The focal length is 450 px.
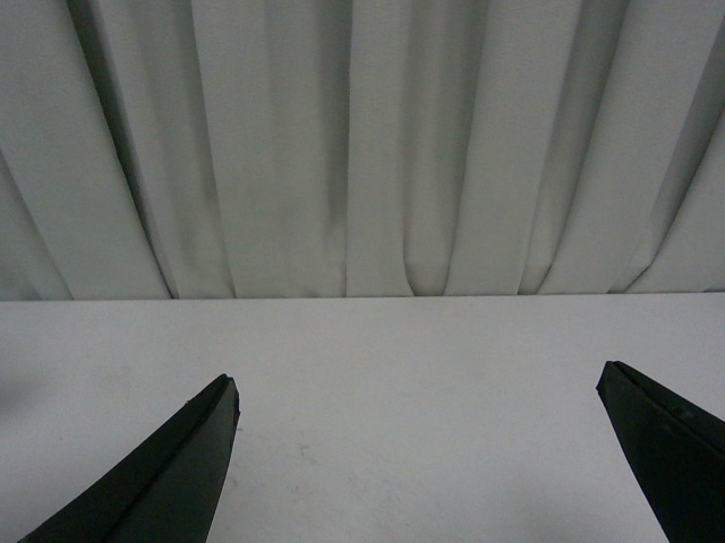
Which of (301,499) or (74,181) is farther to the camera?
(74,181)

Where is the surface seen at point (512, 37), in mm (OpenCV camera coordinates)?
(140, -224, 418)

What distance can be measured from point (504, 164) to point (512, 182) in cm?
2.5

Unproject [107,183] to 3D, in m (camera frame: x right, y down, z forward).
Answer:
(-0.286, -0.104, 0.500)

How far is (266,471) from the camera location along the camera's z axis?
0.38m

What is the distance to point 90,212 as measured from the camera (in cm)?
51.9

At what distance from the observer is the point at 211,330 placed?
1.811 ft

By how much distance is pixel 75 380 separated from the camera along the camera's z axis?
1.582ft

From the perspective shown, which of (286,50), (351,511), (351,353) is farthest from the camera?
(351,353)

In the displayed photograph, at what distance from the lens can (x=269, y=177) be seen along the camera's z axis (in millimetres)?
497

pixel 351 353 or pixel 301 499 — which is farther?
pixel 351 353

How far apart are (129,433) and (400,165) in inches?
15.08

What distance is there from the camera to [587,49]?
442 mm

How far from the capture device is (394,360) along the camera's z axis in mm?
509

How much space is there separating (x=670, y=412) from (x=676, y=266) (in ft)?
2.03

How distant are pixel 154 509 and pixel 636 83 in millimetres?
527

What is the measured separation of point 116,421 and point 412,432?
11.31 inches

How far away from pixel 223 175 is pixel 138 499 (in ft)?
1.53

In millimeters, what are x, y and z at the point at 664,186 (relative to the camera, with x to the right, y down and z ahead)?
(353, -107, 523)

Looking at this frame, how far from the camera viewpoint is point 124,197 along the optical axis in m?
0.51

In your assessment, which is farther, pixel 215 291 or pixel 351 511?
pixel 215 291

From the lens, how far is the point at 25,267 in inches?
22.58

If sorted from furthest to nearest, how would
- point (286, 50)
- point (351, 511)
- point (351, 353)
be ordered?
point (351, 353), point (286, 50), point (351, 511)
